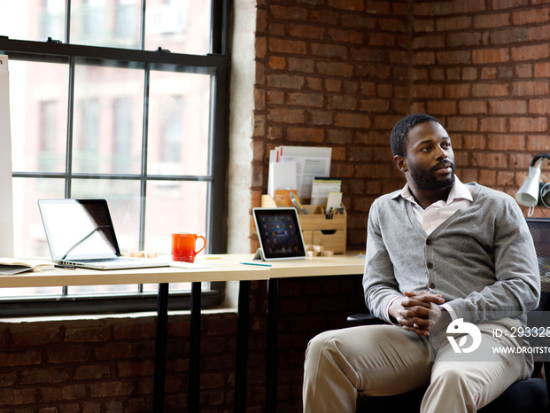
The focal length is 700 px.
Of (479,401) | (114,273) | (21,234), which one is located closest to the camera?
(479,401)

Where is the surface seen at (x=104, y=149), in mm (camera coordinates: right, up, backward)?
(-801, 268, -3313)

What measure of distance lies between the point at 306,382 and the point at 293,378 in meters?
1.40

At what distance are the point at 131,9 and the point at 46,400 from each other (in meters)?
1.82

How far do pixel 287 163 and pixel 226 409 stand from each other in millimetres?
1233

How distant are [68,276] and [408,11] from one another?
238cm

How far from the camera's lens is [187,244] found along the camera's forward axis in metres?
2.83

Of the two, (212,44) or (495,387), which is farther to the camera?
(212,44)

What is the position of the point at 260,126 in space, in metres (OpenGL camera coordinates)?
(-0.07, 0.39, -3.42)

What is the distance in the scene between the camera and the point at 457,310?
215 centimetres

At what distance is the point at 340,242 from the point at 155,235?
0.90 meters

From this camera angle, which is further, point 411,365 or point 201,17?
point 201,17

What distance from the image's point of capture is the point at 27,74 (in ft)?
10.4

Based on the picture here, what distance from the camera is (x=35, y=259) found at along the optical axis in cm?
273

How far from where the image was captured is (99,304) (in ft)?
10.8

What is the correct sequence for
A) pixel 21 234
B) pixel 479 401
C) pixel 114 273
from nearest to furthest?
pixel 479 401, pixel 114 273, pixel 21 234

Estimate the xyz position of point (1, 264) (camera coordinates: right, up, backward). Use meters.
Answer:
(-0.92, -0.19, -2.38)

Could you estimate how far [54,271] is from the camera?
2.41 meters

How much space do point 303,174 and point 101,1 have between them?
4.07ft

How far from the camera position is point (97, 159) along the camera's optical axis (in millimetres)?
3300

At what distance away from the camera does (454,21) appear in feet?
11.9

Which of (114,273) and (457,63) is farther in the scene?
(457,63)

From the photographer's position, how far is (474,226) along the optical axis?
7.57ft
